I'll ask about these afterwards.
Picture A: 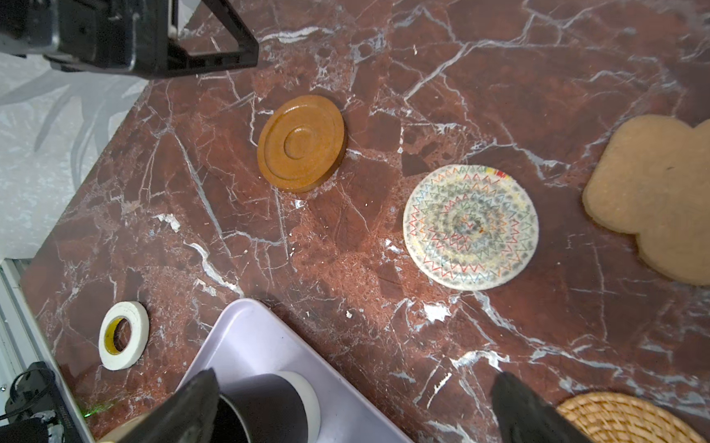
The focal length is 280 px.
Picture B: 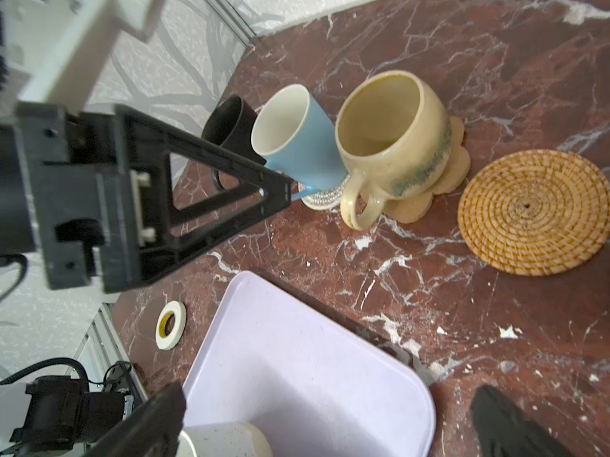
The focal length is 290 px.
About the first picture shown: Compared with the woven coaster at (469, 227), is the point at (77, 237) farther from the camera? Yes.
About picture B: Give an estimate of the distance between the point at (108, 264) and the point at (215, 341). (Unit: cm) 33.7 centimeters.
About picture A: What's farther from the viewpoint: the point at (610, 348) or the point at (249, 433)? The point at (610, 348).
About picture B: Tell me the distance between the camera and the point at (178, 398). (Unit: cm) 9.2 centimeters.
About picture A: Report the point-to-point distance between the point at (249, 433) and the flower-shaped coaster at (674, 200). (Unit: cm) 31.6 centimeters.
